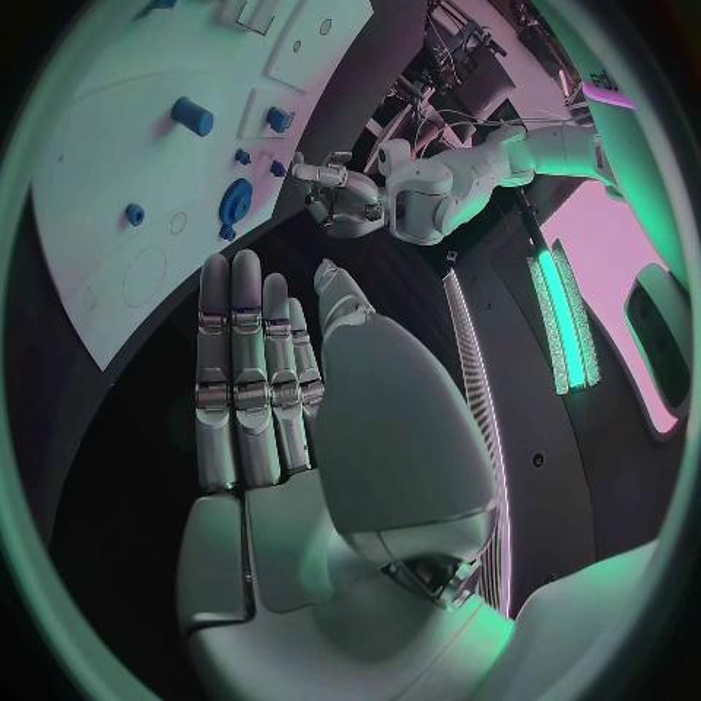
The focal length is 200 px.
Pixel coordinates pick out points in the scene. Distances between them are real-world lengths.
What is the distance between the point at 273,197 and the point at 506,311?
1.994m

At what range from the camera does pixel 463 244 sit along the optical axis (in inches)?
95.58

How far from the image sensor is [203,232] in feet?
0.692

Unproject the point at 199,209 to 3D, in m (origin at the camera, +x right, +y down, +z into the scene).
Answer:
(-0.178, -0.137, 0.177)

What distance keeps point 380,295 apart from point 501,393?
3.615 ft

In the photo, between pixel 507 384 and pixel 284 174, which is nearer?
pixel 284 174

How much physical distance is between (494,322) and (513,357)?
0.420 m

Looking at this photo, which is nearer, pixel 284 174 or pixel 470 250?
pixel 284 174

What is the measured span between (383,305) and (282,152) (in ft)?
3.571

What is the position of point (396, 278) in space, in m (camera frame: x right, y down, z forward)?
(0.443, -0.500, 1.625)

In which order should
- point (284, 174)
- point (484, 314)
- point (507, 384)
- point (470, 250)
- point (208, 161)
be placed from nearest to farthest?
point (208, 161), point (284, 174), point (507, 384), point (484, 314), point (470, 250)

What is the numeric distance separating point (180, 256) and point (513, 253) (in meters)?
2.672

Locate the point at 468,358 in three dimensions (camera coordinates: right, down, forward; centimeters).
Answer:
(116.2, 6.3, 165.0)

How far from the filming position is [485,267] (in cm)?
197.1

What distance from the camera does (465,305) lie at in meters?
2.018

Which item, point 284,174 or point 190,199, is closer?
point 190,199

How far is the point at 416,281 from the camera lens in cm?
193.4

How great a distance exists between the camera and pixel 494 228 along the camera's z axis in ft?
6.970

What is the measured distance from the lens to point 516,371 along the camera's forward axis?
1.155m

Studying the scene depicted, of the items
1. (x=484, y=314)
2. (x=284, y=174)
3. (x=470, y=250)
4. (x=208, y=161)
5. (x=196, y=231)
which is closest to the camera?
(x=208, y=161)

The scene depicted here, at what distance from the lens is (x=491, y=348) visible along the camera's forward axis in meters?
1.457

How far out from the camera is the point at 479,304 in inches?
71.37

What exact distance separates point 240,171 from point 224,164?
0.038m
